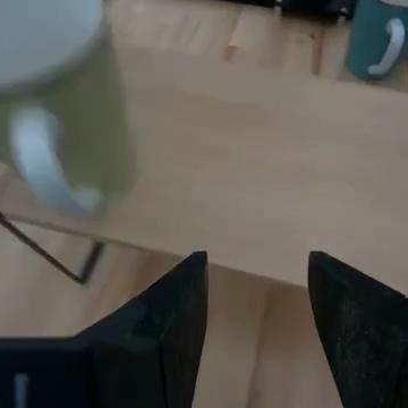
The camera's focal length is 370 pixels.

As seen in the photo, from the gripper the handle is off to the left.
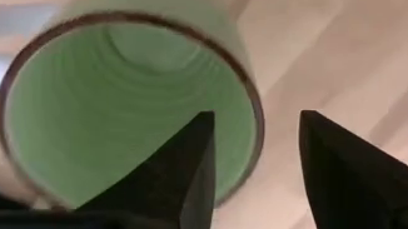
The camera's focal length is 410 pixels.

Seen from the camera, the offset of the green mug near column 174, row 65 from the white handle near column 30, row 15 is 7.5 cm right, 2.6 cm down and 0.7 cm forward.
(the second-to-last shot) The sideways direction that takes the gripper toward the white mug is left.
